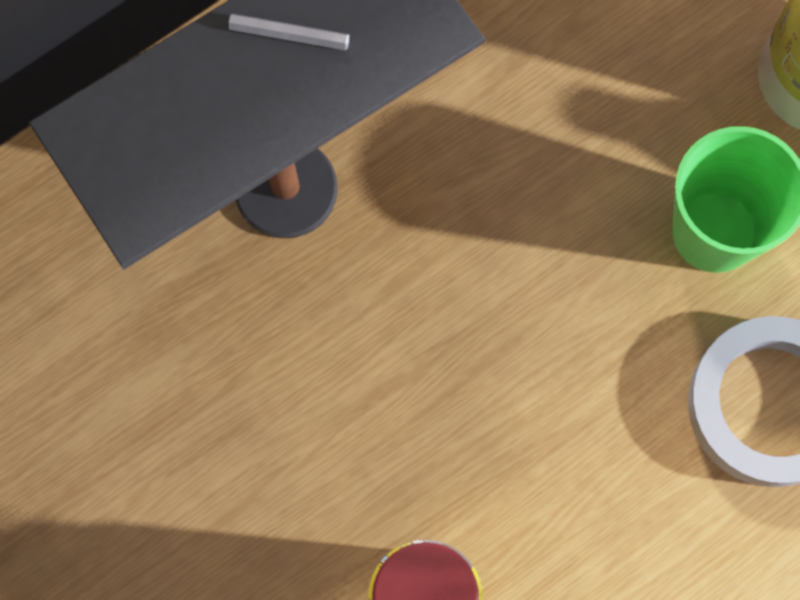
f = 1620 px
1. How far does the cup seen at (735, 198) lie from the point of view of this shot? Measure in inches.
43.0
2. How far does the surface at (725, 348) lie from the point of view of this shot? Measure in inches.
41.3
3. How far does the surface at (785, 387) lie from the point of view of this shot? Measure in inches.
42.0
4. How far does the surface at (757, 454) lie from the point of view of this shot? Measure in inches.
40.6
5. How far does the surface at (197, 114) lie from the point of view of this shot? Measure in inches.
35.4
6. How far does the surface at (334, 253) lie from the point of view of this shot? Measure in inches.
43.0
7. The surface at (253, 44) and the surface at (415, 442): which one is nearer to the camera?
surface at (253, 44)
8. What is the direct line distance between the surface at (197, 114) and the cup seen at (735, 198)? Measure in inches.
15.4
